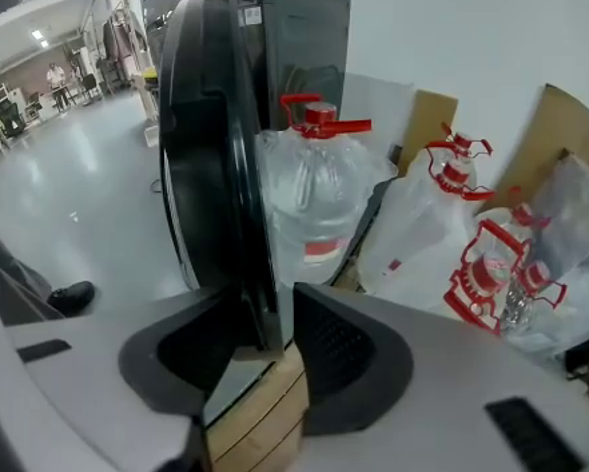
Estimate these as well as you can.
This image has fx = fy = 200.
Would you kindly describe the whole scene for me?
This is a wide-angle view past two gripper fingers, with a tall dark object standing between them. On the right, several clear plastic bottles with red caps and handles stand near a pale wall, with brown board-like pieces behind them. On the left, a shiny floor stretches back into a room where a person can be seen in the distance.
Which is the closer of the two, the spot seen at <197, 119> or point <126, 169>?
The spot seen at <197, 119>
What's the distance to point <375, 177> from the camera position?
16.4 inches
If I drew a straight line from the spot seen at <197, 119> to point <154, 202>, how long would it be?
42.2 inches
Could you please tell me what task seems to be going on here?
A gripper seems to be holding or moving a dark, curved panel-like object, though the exact goal isn't clear.
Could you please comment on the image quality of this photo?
The photo is fairly well lit but somewhat soft, with strong wide-angle distortion.
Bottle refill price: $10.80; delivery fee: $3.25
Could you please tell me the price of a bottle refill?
It is $10.80.
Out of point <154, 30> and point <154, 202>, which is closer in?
Point <154, 30>
